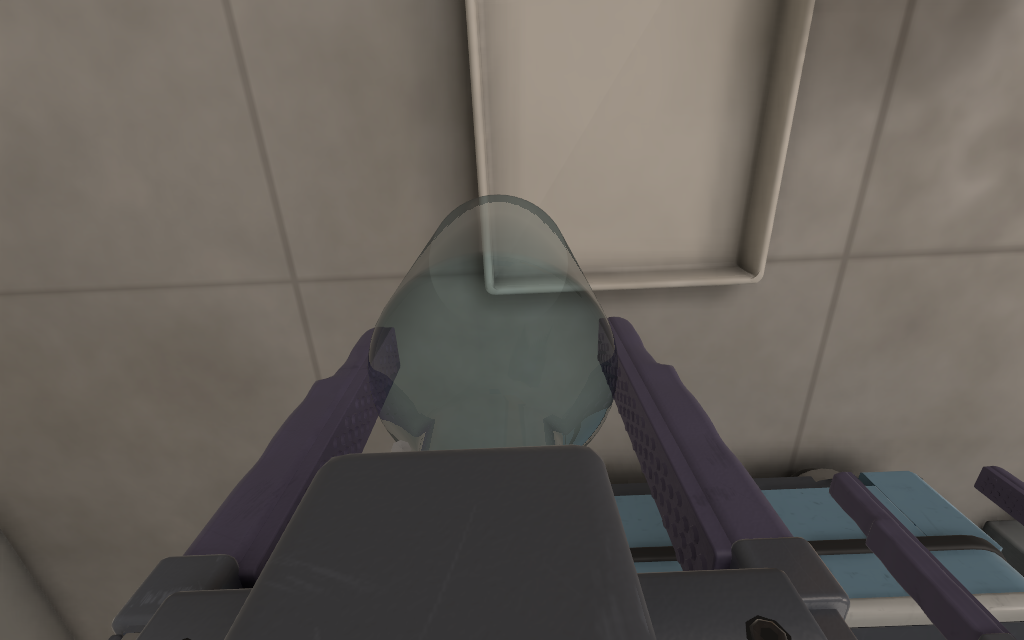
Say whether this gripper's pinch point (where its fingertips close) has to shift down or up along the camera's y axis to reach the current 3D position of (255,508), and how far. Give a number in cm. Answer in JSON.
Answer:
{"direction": "down", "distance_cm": 2.7}

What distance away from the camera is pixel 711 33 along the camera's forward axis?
1.308ft

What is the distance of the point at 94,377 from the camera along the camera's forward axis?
54.0 cm

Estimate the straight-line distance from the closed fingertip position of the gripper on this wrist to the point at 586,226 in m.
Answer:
0.33

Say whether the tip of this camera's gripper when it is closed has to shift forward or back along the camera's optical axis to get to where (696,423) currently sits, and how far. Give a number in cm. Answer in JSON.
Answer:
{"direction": "back", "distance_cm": 6.5}

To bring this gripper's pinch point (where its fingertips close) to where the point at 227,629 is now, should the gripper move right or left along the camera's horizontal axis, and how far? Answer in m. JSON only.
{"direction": "left", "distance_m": 0.029}

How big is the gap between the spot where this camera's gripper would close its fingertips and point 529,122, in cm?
32.4

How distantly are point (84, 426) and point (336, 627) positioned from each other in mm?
760

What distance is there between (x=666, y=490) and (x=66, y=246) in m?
0.64

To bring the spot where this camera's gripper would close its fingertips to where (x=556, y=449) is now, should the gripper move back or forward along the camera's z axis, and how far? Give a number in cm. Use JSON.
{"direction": "back", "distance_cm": 12.0}

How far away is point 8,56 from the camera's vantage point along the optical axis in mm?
408

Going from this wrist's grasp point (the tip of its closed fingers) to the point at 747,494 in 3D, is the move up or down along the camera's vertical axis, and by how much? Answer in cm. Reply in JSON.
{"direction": "down", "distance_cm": 2.4}

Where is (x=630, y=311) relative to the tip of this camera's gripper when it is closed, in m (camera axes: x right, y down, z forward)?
(0.140, -0.018, 0.344)

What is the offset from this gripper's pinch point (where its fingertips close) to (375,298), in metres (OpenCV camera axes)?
(-0.147, -0.032, 0.335)

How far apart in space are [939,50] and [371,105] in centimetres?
52.7

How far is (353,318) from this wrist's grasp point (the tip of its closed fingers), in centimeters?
38.7

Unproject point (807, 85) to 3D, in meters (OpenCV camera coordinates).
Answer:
(0.278, -0.220, 0.423)

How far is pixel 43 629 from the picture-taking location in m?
0.69

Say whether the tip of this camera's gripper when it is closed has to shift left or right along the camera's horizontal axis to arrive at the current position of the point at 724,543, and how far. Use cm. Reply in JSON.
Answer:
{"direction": "right", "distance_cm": 4.0}

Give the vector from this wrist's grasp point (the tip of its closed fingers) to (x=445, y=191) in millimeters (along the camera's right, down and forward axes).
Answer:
(-62, -139, 290)
